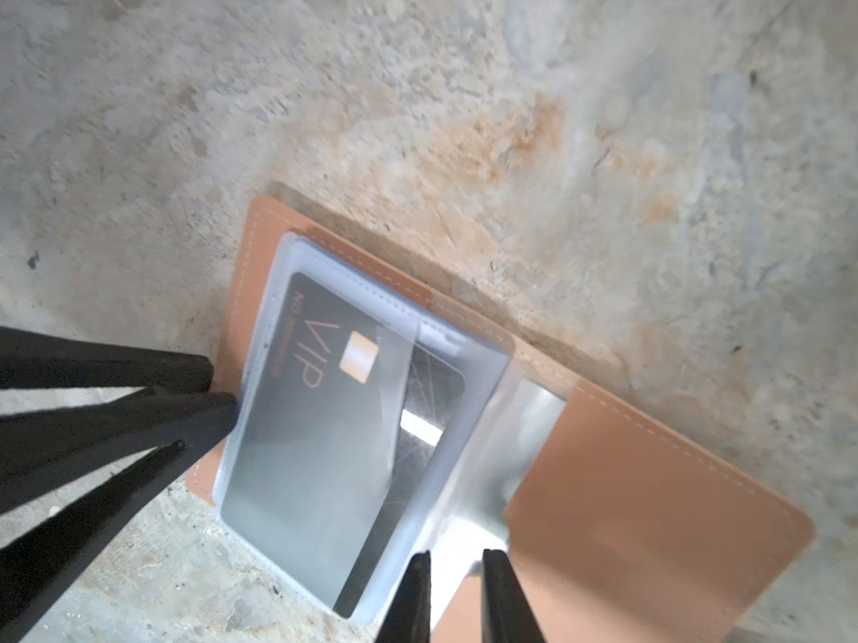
Question: In this image, is the tan cover at 653,541 less than 4 cm from the tips of the fingers?
Answer: No

